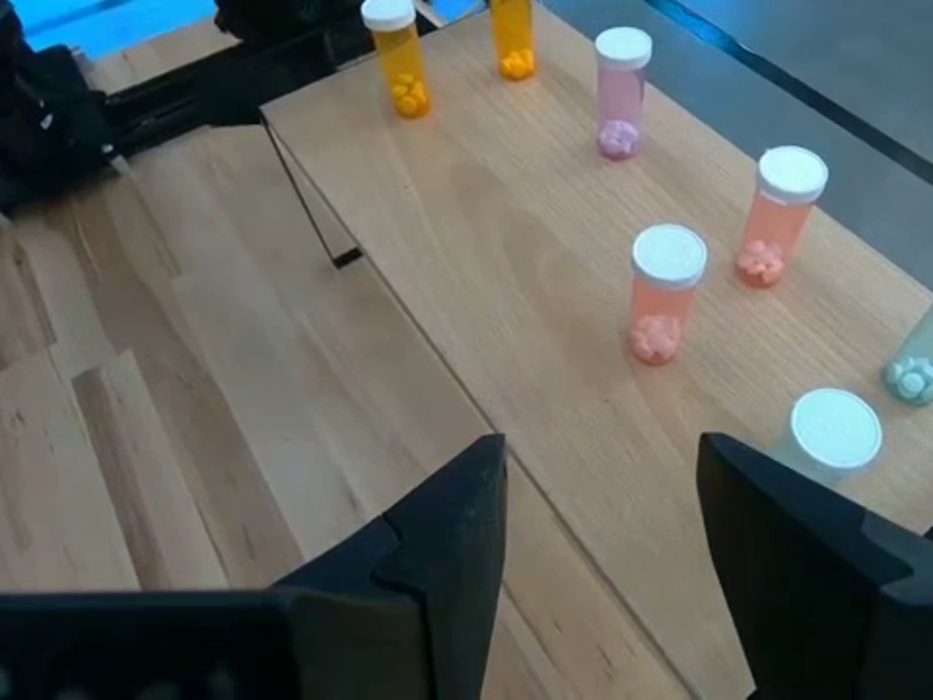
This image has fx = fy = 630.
Query: Would the orange white-capped bottle located at (667, 251) have to move leftward in the picture to reach its centre? Return JSON.
Result: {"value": "yes"}
Query: Would tapping the orange white-capped bottle located at (667, 251) from the left move it closer to the middle of the image? Return JSON.
Result: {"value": "no"}
Query: If y coordinates were measured upward from the bottom edge of the photo, which of the orange white-capped bottle located at (667, 251) or the pink-purple bottle located at (624, 45) would have the smaller y? Return JSON.
Result: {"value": "the orange white-capped bottle"}
